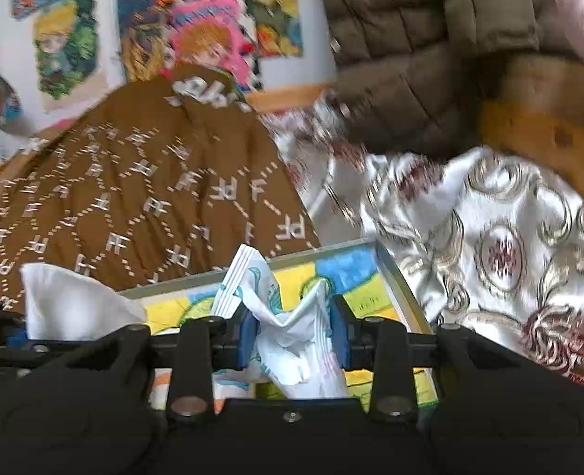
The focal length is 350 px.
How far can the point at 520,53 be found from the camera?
0.295m

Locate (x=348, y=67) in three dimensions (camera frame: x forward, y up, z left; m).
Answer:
(0.557, 0.298, -0.099)

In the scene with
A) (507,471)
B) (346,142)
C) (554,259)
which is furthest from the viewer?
(346,142)

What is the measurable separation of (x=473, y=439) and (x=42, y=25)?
1.242 meters

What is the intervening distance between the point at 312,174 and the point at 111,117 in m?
0.377

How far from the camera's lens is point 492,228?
29.0 cm

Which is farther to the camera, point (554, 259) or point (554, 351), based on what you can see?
point (554, 259)

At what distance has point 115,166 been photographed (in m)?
0.462

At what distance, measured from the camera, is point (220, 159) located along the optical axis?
17.05 inches

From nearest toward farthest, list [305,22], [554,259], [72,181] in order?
[554,259]
[72,181]
[305,22]

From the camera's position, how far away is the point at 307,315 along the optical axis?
0.133m

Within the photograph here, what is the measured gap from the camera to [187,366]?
72mm

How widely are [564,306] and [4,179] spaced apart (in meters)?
1.035

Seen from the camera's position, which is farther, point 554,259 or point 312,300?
point 554,259

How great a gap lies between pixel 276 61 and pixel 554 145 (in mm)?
755

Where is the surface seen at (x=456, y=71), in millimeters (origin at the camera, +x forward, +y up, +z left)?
(403, 228, -227)

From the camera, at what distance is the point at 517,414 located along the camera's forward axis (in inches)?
1.83

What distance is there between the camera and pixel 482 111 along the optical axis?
1.324ft

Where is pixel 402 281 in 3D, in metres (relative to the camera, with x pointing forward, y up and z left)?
(0.316, -0.042, -0.104)

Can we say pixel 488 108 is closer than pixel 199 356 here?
No

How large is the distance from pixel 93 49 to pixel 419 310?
1041 millimetres

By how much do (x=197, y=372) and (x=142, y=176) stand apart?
0.436m

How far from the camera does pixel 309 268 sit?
1.237 ft
